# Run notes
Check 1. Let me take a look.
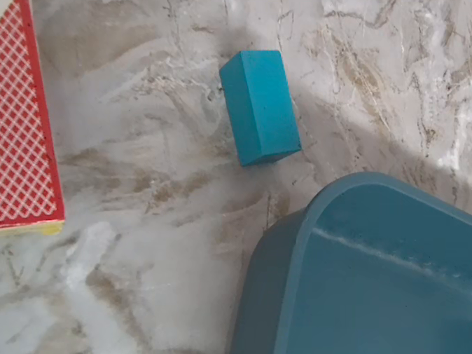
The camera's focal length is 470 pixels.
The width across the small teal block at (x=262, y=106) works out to 3.4 cm.
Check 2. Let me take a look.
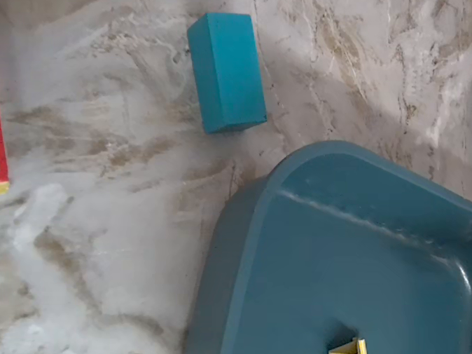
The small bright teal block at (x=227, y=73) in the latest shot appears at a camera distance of 22.7 cm.
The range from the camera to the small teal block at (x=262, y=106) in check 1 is 23.6 cm.
